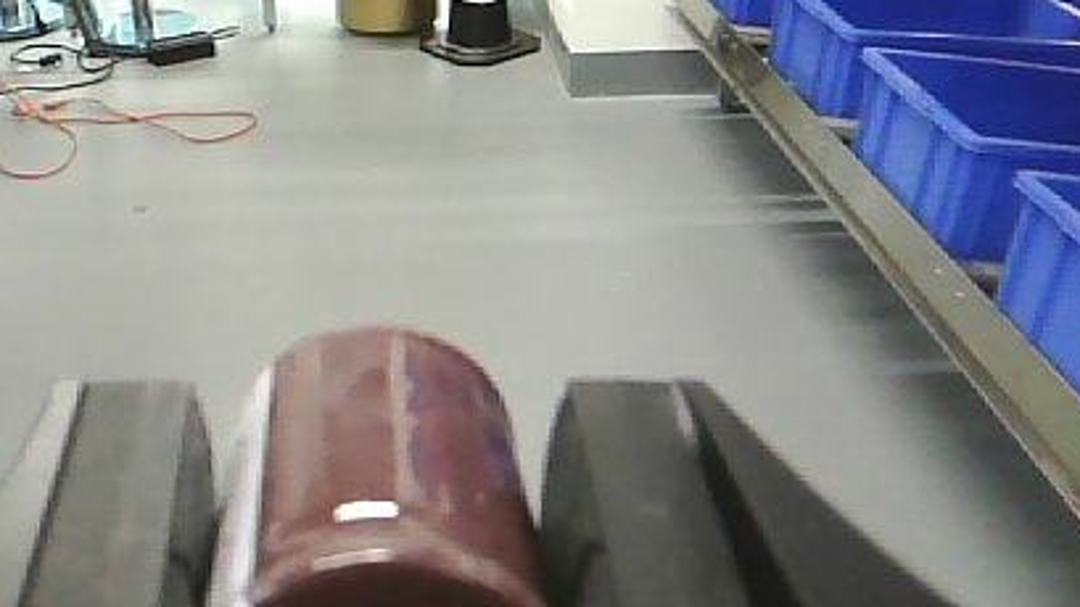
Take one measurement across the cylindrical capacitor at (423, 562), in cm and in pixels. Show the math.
Physical size: about 2.3 cm
Opposite edges: (215, 562), (540, 562)
Size in the image = 540 - 215 = 325 px
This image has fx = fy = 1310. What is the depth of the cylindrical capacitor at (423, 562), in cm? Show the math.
Depth = focal length * physical size / size in the image = 1310 * 2.3 / 325 = 9.3 cm
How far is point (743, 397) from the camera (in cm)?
190.5
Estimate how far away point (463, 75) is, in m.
3.093
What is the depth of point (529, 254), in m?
2.293
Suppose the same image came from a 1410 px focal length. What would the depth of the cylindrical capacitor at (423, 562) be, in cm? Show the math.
Depth = focal length * physical size / size in the image = 1410 * 2.3 / 325 = 10.0 cm
